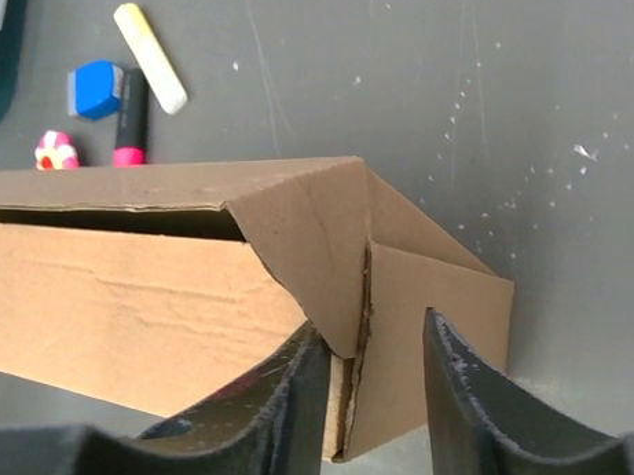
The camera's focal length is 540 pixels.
Q: If the gripper must move away from the blue eraser, should it shift left or right in this view?
A: right
Q: If the wrist camera were remounted upside down, on which side of the gripper would the blue eraser show up in its photos, left or right?
A: right
